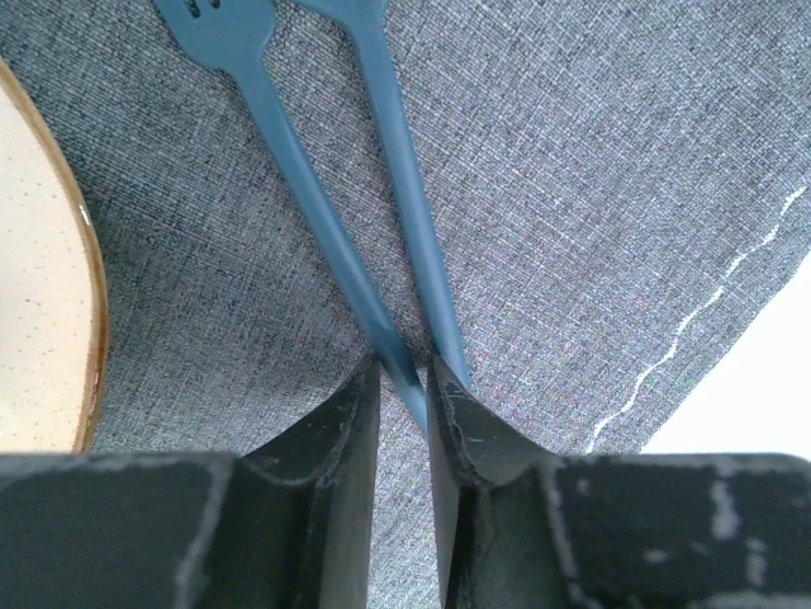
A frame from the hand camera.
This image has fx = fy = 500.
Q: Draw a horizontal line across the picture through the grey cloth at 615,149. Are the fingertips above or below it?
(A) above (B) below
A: (B)
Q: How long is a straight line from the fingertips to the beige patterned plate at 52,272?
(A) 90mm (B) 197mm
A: (A)
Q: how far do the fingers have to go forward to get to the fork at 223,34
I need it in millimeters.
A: 33mm.
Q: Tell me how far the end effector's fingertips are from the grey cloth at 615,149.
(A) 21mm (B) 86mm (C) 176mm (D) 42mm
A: (B)
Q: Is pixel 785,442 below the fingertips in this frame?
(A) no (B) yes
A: (B)
